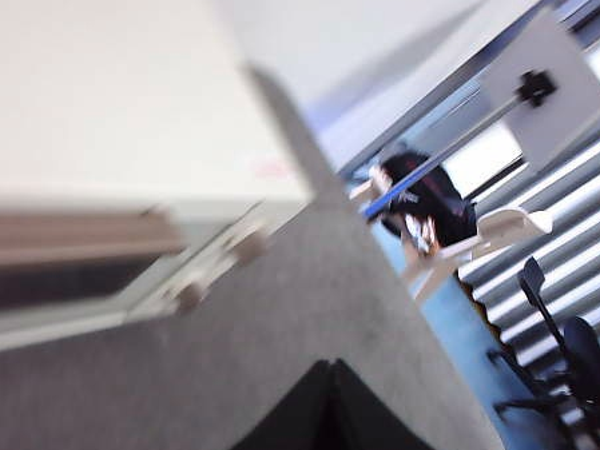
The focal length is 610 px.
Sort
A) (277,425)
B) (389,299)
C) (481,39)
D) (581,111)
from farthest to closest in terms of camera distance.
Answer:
(481,39), (581,111), (389,299), (277,425)

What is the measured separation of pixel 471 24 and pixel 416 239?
2.701 ft

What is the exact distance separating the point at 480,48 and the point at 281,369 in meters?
1.202

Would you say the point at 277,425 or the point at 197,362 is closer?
the point at 277,425

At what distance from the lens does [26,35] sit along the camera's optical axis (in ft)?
1.118

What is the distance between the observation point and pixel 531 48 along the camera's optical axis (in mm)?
1290

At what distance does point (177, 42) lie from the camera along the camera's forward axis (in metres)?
0.461

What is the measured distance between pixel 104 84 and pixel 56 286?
127mm

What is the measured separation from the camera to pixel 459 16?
4.424ft

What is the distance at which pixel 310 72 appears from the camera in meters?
1.229

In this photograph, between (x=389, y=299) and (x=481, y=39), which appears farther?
(x=481, y=39)

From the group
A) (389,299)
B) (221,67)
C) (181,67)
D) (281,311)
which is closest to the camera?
(181,67)

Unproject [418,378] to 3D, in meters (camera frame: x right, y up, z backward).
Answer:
(0.173, -0.224, -0.866)

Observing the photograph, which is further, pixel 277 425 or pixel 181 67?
pixel 181 67

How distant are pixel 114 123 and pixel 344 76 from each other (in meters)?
1.015

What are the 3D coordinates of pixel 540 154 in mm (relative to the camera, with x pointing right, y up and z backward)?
(493, 145, -1234)

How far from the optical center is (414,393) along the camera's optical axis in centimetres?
83.7

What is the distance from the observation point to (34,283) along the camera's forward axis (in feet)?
1.197

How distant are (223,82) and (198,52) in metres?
0.028

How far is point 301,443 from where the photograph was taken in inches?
3.56

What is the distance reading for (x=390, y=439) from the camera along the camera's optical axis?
9.1cm

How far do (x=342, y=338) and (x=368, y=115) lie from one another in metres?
0.908

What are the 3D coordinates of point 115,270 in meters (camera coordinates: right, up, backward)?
(-0.121, -0.030, -0.404)
